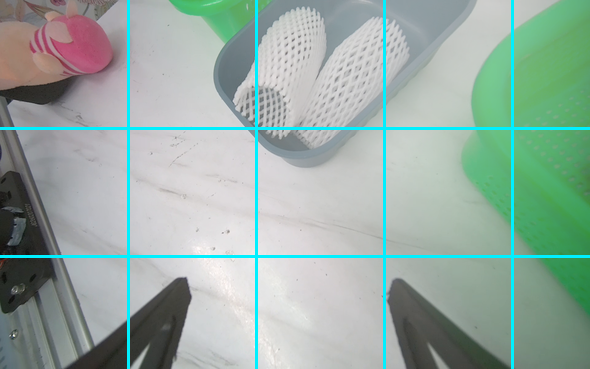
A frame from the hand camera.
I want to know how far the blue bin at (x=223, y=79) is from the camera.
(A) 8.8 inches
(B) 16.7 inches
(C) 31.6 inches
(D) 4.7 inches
(A)

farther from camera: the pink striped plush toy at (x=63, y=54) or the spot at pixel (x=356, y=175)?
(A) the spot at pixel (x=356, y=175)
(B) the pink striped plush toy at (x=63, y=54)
(B)

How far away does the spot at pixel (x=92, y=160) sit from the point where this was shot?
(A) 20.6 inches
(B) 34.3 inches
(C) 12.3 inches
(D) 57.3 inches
(C)

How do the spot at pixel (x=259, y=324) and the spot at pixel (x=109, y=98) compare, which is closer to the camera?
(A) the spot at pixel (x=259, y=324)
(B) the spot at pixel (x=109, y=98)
(A)

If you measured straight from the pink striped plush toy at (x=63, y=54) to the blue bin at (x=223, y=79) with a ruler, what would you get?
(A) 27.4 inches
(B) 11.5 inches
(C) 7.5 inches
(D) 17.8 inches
(B)

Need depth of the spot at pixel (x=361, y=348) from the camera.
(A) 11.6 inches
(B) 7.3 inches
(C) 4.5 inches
(B)

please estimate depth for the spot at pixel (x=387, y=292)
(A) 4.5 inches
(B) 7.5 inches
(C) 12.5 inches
(B)

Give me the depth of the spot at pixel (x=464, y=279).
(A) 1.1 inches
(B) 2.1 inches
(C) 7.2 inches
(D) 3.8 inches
(C)

